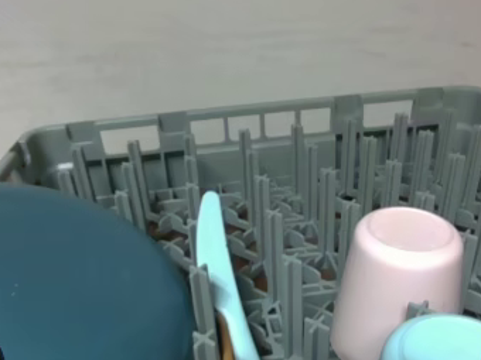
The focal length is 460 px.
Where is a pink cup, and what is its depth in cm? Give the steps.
Position in the image: (402, 266)
Endpoints: (341, 281), (459, 310)
Size in pixels = √((459 - 341)² + (310 - 281)²) = 122 px
Real size ≈ 6.4 cm
Depth = focal length · real size / size in pixels = 460 · 6.4 / 122 = 24.1 cm
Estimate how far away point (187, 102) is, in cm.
58.4
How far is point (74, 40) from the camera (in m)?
0.542
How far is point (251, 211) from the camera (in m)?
0.432
